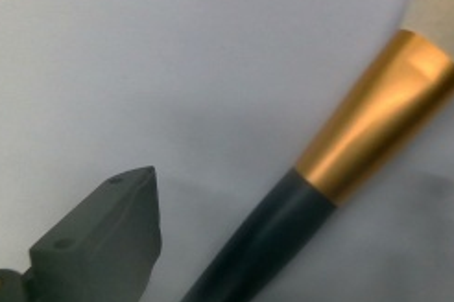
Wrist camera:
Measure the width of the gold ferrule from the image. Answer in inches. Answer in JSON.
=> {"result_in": 0.8}
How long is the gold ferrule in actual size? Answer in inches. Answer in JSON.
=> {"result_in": 1.8}
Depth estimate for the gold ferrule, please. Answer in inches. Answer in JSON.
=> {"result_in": 3.9}
